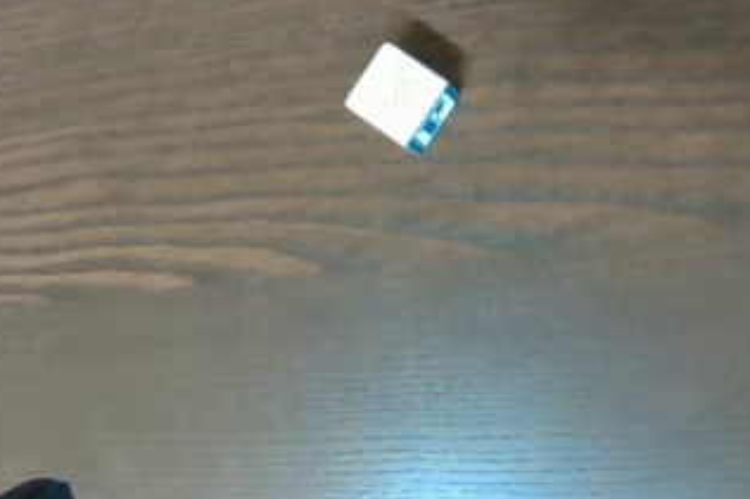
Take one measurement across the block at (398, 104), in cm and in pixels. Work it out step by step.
Actual span ≈ 3.0 cm
Edges: (381, 132), (424, 66)
Apparent span = √((424 − 381)² + (132 − 66)²) = 79 px
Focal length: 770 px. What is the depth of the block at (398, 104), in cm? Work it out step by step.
Depth = focal length × actual span ÷ apparent span = 770 × 3.0 ÷ 79 = 29.2 cm
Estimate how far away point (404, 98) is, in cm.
29.6
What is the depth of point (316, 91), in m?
0.336
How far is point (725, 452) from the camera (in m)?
0.301
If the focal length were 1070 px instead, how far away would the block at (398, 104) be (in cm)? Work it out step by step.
Depth = focal length × actual span ÷ apparent span = 1070 × 3.0 ÷ 79 = 40.6 cm
